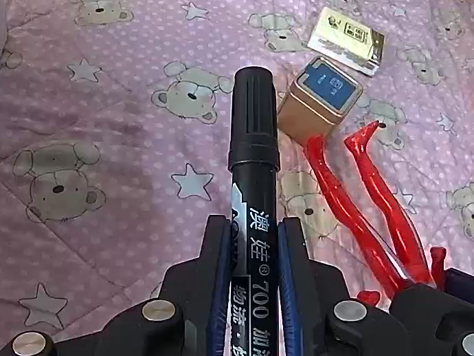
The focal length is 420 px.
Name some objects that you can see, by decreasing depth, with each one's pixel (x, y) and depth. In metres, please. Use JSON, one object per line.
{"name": "small yellow white box", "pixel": [349, 42], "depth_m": 0.405}
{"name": "small brown box", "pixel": [322, 95], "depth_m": 0.313}

